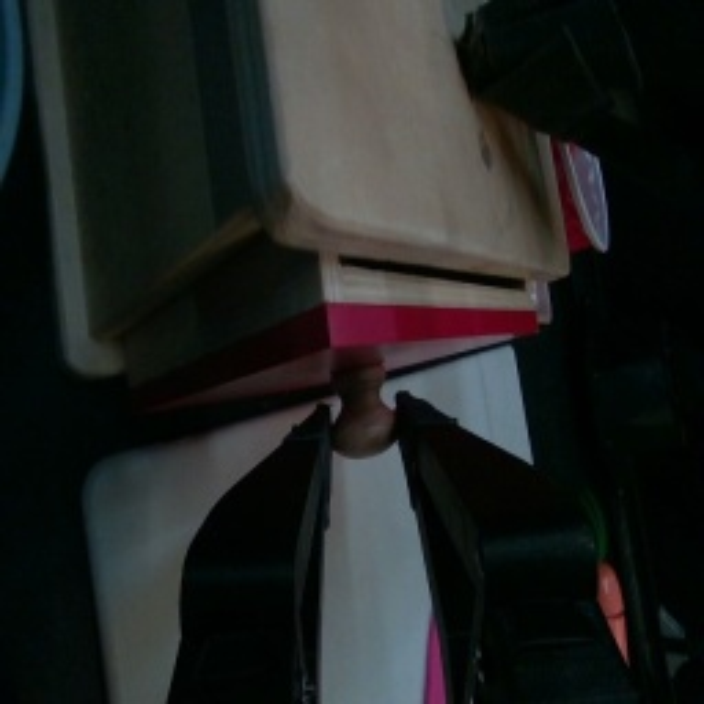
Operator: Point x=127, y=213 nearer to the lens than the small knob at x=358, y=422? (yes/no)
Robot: Yes.
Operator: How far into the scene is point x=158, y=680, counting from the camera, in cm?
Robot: About 11.6 centimetres.
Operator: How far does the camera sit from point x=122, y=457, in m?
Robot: About 0.117 metres.
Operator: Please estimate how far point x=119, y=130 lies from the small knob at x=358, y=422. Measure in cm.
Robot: About 8.3 centimetres.
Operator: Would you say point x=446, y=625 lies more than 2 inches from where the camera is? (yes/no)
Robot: Yes.
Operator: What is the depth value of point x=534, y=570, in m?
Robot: About 0.072 metres.
